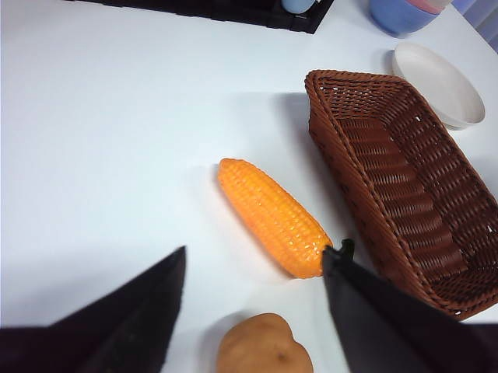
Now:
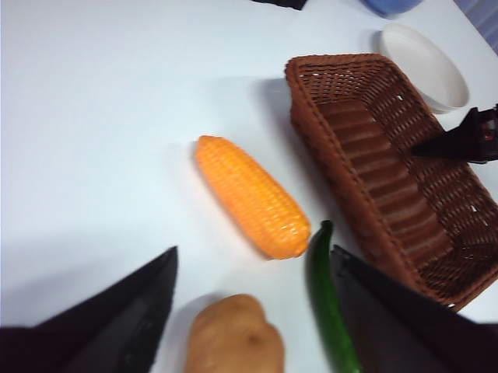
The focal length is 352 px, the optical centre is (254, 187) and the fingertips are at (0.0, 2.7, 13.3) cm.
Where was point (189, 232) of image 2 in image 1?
[210, 252]
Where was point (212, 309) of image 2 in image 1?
[239, 328]
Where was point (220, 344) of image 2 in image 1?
[250, 363]
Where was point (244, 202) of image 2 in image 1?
[266, 222]
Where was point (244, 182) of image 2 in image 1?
[266, 202]
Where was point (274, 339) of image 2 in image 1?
[302, 357]
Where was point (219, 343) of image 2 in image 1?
[249, 362]
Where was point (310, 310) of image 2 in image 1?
[334, 329]
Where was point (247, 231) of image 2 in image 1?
[271, 250]
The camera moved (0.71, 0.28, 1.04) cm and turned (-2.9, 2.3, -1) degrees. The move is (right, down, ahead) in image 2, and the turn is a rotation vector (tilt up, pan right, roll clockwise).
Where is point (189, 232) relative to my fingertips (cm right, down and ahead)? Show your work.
Same point in image 1: (210, 252)
Lens distortion: small
With the camera's turn undone = (210, 252) rotated by (2.9, -2.3, 1) degrees = (195, 233)
Disparity in x = 195 - 189 = 6 px, too small to triangulate
Depth by eye ~ 30.5 cm
Right of the camera = (x - centre x) * depth / focal length = (189 - 254) * 30.5 / 352 = -5.6 cm
Down from the camera = (y - centre y) * depth / focal length = (232 - 187) * 30.5 / 352 = 3.9 cm
From the fingertips = (right, down, depth) - fingertips = (-5.6, 3.9, 30.5) - (0.0, 2.7, 13.3) = (-5.6, 1.2, 17.2) cm
Between the fingers? no
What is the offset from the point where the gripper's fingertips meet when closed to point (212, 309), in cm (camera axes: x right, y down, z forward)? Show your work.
Same point in image 1: (239, 328)
Lens distortion: small, but the point shifts too little to triangulate reliably
Depth by eye ~ 23.6 cm
Right of the camera = (x - centre x) * depth / focal length = (212 - 254) * 23.6 / 352 = -2.8 cm
Down from the camera = (y - centre y) * depth / focal length = (309 - 187) * 23.6 / 352 = 8.2 cm
From the fingertips = (right, down, depth) - fingertips = (-2.8, 8.2, 23.6) - (0.0, 2.7, 13.3) = (-2.8, 5.5, 10.3) cm
Between the fingers? no
